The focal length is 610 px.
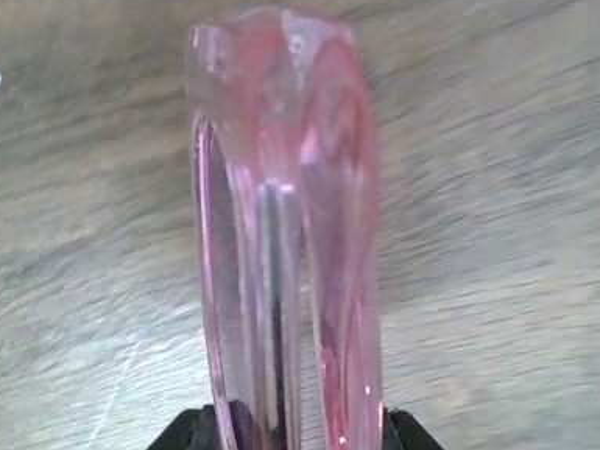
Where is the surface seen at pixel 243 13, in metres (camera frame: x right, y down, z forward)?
(-0.009, -0.034, 0.097)

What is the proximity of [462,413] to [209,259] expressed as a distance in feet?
0.199

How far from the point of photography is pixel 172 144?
10.5 cm

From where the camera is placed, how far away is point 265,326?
0.320 ft

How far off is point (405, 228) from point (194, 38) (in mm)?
49

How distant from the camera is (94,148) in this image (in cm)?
10.5

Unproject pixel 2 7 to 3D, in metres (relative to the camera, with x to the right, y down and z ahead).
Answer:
(-0.048, -0.035, 0.097)

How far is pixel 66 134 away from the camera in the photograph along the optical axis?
0.104m

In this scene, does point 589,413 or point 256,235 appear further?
point 589,413

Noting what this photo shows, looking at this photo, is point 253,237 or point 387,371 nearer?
point 253,237

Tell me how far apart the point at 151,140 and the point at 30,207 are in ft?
0.085

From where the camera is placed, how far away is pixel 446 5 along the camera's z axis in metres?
0.098

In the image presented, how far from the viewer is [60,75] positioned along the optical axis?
0.330ft

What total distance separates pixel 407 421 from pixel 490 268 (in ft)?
0.126

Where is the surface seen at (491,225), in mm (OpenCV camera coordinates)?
(35, 0, 111)

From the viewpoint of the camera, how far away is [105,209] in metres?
0.108

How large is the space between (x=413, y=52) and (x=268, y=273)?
4.4 centimetres

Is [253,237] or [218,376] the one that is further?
[218,376]

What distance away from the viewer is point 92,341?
11.7cm

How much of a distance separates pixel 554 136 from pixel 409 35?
3.1cm

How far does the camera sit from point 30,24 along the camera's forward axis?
98mm
